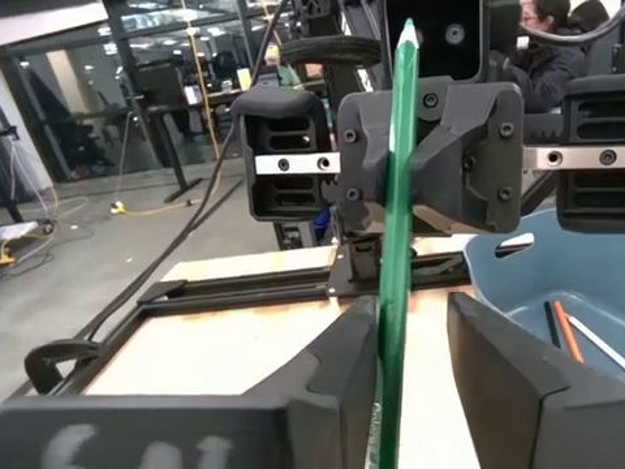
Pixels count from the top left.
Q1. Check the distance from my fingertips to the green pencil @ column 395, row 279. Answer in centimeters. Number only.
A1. 1.1

